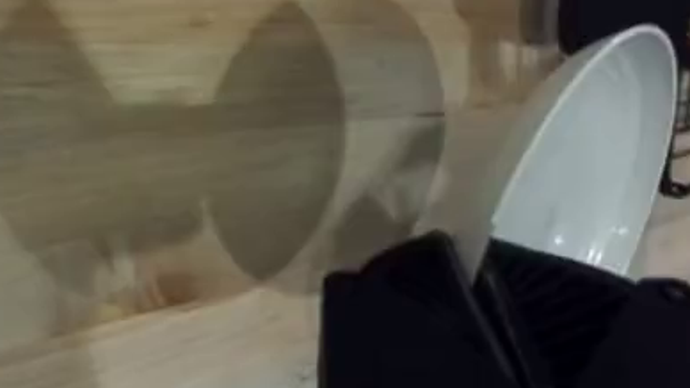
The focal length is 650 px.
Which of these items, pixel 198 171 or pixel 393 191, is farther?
pixel 393 191

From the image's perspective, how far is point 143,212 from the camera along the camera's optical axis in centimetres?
29.7

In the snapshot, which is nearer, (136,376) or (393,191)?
(136,376)

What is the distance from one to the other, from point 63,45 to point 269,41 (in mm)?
100

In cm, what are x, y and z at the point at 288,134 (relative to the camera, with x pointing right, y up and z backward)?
(-3.0, 3.1, -34.0)

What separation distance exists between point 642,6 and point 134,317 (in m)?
0.335

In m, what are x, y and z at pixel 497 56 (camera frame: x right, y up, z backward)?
(0.100, 0.091, -0.434)

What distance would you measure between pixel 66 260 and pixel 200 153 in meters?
0.078

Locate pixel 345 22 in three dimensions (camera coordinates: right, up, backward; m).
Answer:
(0.000, 0.093, -0.351)

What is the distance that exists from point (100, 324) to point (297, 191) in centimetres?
12.1

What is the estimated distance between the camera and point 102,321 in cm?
29.7

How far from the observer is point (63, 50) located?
0.262 meters

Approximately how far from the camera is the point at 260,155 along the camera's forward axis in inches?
13.08

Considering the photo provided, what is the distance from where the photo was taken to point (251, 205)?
0.335m

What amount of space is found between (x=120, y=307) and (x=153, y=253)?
0.029m

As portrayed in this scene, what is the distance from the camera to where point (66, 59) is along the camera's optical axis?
0.263m

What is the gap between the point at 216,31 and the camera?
30.3cm

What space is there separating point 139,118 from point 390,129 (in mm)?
157

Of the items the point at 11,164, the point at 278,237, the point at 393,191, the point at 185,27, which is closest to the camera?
the point at 11,164

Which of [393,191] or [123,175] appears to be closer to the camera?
[123,175]

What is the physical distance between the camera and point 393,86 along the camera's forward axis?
383mm

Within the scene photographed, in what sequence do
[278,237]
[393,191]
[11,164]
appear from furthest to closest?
[393,191]
[278,237]
[11,164]

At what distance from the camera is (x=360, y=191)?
0.382 metres
